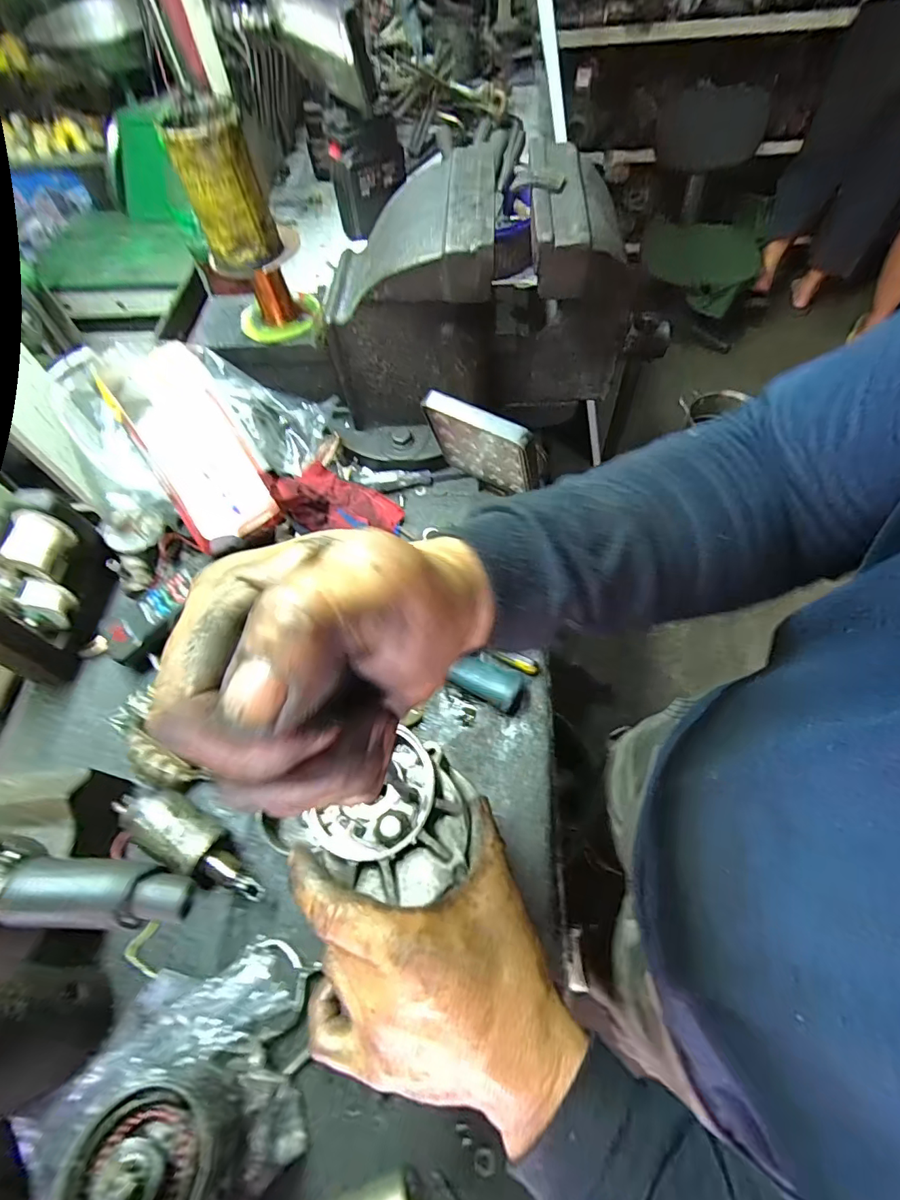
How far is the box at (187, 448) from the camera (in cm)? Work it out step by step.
Endpoints: (137, 358), (246, 539)
Actual size: about 23.4 cm
Size in pixels = sqrt((246 - 137)^2 + (539 - 358)^2) = 211 px
Focal length: about 500 px
Distance from the camera = focal length * actual size / size in pixels = 500 * 23.4 / 211 = 55.5 cm
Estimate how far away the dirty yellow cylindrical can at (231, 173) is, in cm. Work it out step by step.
Endpoints: (186, 94), (250, 274)
Actual size: about 19.1 cm
Size in pixels = sqrt((250 - 186)^2 + (274 - 94)^2) = 191 px
Distance from the camera = focal length * actual size / size in pixels = 500 * 19.1 / 191 = 50.0 cm
